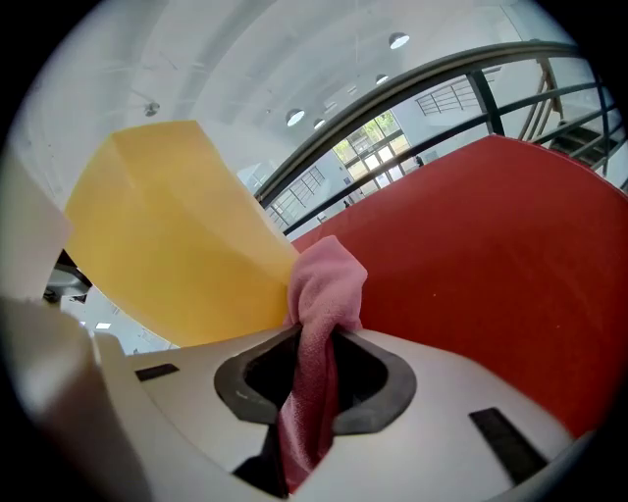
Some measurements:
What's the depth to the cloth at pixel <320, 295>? 10 centimeters
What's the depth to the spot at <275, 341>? 8 centimeters
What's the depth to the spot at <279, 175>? 55 centimeters
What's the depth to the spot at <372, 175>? 49 centimeters
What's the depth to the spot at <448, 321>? 11 centimeters
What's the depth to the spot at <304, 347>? 9 centimeters
